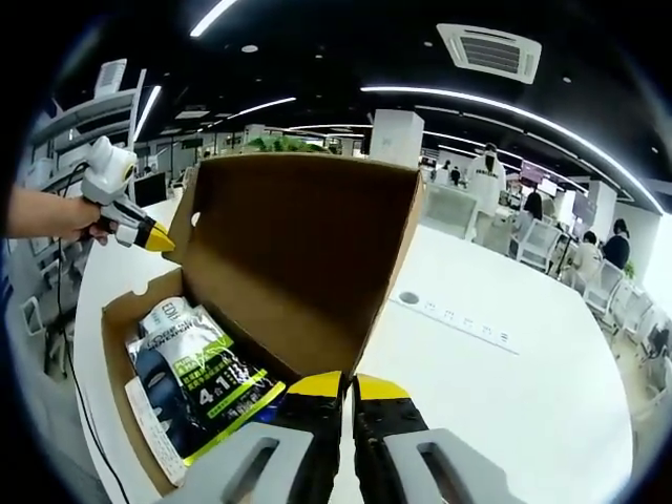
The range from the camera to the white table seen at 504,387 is 9 in.
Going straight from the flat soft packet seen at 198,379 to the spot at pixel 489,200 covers 108 in.
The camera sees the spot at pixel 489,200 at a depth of 81 in.
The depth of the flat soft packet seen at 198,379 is 6 in.
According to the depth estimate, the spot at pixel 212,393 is 6 in from the camera.
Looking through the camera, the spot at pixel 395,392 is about 3 in away.
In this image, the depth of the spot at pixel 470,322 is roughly 15 in.
